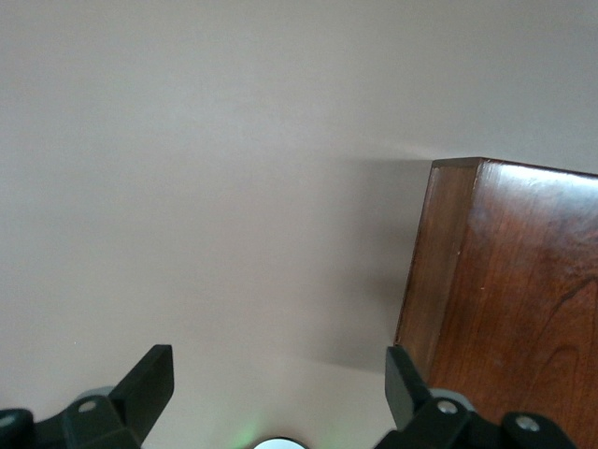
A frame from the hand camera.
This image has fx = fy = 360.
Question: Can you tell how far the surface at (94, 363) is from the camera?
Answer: about 75cm

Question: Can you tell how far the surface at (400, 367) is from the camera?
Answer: about 13cm

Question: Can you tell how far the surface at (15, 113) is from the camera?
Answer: about 68cm

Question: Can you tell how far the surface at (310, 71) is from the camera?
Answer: about 61cm

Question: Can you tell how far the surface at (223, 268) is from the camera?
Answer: about 69cm

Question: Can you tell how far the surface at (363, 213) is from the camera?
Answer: about 64cm

